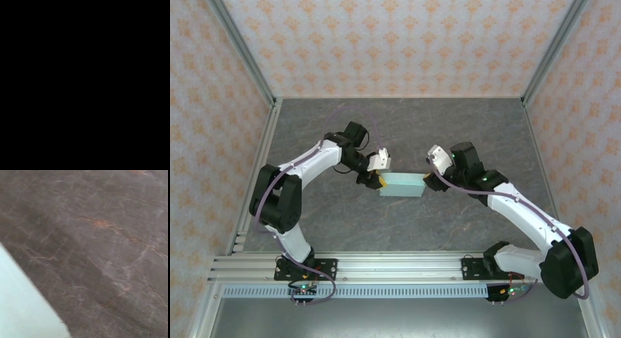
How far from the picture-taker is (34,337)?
0.384 ft

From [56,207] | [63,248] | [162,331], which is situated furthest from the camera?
[56,207]

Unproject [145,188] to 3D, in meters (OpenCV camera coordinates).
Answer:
(0.081, -0.086, 0.330)

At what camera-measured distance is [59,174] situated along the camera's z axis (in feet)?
1.069

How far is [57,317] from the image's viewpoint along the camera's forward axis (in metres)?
0.125

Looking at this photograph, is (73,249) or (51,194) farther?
(51,194)

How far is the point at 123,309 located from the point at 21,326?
0.157 m

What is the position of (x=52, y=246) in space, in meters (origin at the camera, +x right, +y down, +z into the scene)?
(-0.037, -0.009, 0.279)

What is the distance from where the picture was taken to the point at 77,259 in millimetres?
275

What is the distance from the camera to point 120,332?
244 millimetres

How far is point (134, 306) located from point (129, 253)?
0.204 ft

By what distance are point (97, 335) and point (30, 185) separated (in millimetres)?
204

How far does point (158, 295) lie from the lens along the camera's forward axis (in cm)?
26.6

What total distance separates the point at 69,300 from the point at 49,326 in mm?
133

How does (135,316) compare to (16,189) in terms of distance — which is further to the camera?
(16,189)

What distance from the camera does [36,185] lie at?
315 mm

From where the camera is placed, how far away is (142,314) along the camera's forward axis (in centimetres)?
25.4

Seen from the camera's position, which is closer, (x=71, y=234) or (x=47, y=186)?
(x=71, y=234)

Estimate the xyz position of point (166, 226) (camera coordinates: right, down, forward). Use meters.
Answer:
(0.102, -0.033, 0.306)

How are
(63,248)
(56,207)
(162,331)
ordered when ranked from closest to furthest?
(162,331), (63,248), (56,207)

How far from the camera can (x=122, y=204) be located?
0.314 meters

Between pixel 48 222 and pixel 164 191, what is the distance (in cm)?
15.9
